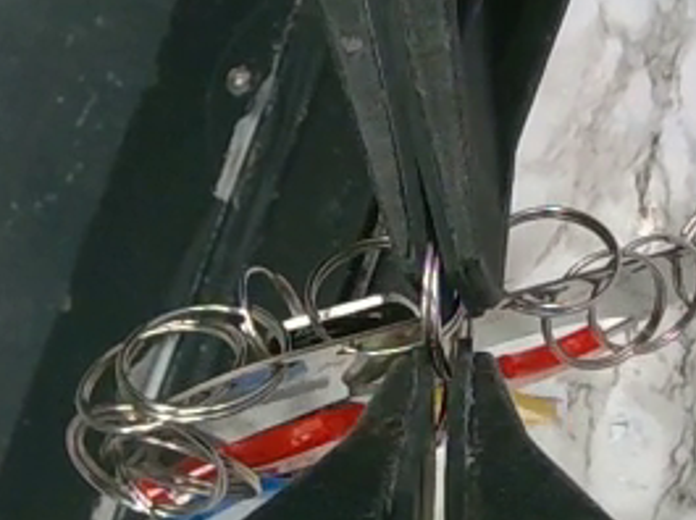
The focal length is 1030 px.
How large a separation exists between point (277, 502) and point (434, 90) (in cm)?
6.3

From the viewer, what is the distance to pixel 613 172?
0.352m

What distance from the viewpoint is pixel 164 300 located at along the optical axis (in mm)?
426

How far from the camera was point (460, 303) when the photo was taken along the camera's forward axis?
0.150 metres

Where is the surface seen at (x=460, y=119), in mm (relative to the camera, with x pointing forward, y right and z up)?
(137, 15, 19)

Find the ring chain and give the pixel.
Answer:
[668, 277]

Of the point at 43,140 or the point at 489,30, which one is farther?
the point at 43,140

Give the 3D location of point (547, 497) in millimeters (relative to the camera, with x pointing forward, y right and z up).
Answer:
(91, 18, -21)

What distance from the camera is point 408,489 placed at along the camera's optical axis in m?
0.099

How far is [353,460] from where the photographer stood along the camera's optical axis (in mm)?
104

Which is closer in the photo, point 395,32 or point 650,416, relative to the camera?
point 395,32

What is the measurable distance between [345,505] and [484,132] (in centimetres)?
7.2

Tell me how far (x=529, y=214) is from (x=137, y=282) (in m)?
0.174

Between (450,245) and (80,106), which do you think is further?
(80,106)

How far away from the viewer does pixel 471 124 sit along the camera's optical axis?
141 mm

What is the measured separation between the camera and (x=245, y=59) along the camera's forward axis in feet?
1.422

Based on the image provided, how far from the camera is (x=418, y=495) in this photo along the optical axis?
102 mm

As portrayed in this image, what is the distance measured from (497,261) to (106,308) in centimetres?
31.6
